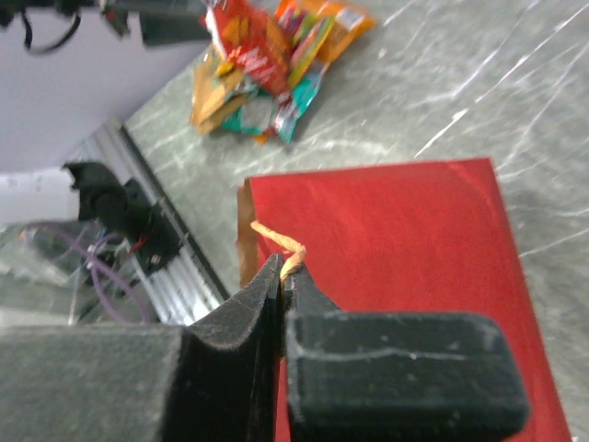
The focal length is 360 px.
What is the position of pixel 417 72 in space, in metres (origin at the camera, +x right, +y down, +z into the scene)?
(0.181, -0.228, 0.561)

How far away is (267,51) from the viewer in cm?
51.9

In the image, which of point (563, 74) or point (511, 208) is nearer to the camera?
point (511, 208)

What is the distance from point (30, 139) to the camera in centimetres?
71.1

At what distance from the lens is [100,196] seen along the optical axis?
1.637 ft

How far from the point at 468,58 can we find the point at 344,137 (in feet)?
0.719

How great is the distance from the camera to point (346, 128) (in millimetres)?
566

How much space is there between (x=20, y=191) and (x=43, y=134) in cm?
37.3

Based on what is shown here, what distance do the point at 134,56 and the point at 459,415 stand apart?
2.742ft

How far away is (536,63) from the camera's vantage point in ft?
1.644

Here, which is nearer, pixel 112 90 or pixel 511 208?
pixel 511 208

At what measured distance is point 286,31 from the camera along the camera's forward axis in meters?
0.578

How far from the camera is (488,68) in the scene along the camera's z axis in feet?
1.715

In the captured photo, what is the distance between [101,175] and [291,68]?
1.057 ft

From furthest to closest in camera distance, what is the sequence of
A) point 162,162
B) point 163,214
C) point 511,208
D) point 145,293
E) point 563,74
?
point 162,162, point 163,214, point 145,293, point 563,74, point 511,208

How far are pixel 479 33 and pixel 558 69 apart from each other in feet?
0.418

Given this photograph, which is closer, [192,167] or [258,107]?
[258,107]

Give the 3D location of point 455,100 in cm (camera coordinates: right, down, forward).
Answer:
(22.3, -17.0, 52.1)

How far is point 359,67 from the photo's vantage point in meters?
0.602

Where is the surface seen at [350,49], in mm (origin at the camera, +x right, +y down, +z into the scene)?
(84, -293, 623)

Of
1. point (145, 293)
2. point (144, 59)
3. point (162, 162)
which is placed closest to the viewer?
point (145, 293)

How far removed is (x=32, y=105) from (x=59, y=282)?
33.8 cm

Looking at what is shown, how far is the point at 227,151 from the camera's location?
0.631 meters
